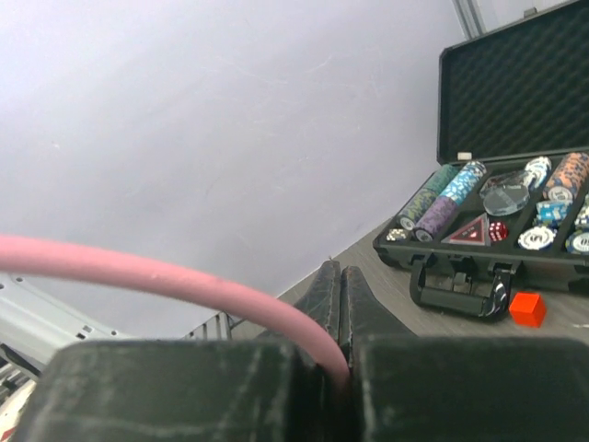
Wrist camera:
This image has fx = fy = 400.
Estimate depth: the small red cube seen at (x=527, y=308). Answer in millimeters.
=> 404 mm
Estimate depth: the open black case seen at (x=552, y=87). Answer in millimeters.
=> 572 mm
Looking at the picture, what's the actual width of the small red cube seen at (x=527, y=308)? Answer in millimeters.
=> 38 mm
